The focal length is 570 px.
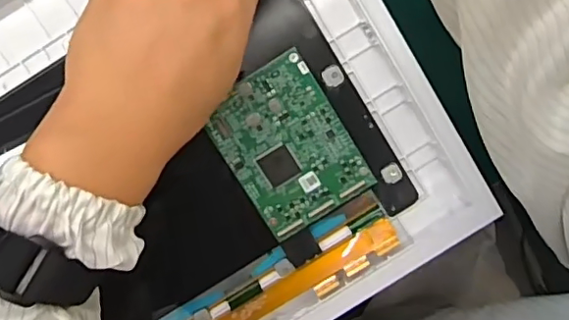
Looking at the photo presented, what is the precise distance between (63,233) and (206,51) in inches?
3.85

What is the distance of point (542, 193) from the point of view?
0.30 m

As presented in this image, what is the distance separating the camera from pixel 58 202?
0.23m

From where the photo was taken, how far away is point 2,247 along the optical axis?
22.6cm

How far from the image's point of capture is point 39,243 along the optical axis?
231 millimetres

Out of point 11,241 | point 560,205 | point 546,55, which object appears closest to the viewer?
point 11,241

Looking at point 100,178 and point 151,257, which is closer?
point 100,178

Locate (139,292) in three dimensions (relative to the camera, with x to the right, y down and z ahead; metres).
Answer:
(-0.124, 0.112, 0.486)

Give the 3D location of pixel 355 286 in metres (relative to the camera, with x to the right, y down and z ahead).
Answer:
(0.043, 0.077, 0.346)

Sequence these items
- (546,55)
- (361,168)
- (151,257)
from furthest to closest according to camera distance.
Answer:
1. (151,257)
2. (361,168)
3. (546,55)

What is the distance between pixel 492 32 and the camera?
26.7 centimetres

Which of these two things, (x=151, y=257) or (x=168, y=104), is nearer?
(x=168, y=104)

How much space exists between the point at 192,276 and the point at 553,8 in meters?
0.36

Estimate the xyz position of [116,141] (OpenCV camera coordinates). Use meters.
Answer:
(-0.070, -0.008, 0.236)

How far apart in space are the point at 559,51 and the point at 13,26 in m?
0.29

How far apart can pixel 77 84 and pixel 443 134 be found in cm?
20.4

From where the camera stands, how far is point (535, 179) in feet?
0.96

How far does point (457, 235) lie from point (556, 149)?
0.09 metres

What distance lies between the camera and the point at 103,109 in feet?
0.77

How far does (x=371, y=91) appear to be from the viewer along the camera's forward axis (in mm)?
340

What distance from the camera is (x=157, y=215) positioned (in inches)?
19.54

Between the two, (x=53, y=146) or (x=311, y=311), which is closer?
(x=53, y=146)

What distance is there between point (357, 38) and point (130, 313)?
0.30m
